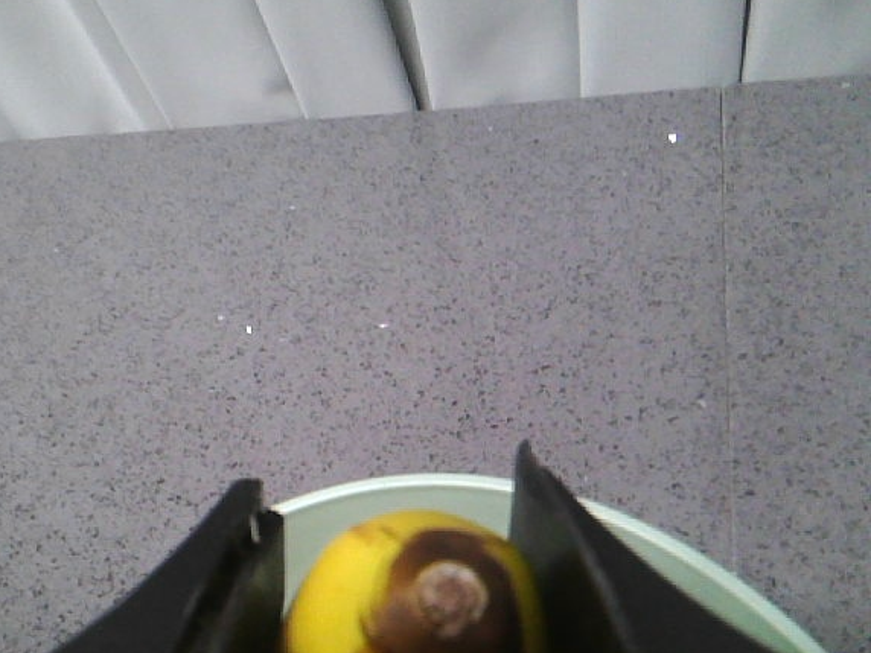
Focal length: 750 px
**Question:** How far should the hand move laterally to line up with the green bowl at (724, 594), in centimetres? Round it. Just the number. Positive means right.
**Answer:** +7

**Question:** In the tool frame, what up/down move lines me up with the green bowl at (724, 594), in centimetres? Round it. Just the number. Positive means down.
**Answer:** +4

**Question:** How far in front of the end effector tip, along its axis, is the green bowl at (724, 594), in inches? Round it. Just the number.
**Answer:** 1

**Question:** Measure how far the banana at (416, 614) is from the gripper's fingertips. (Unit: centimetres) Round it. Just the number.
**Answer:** 4

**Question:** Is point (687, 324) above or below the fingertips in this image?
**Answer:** above

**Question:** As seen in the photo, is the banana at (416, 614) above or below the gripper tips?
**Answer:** below

